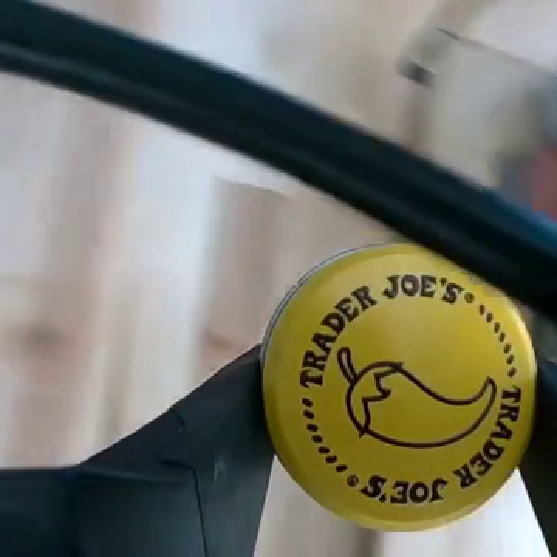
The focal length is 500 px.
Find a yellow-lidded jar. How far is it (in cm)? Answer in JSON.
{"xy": [399, 386], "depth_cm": 8.4}
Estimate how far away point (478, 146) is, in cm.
31.8
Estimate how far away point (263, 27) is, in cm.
32.5
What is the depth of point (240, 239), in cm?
31.2
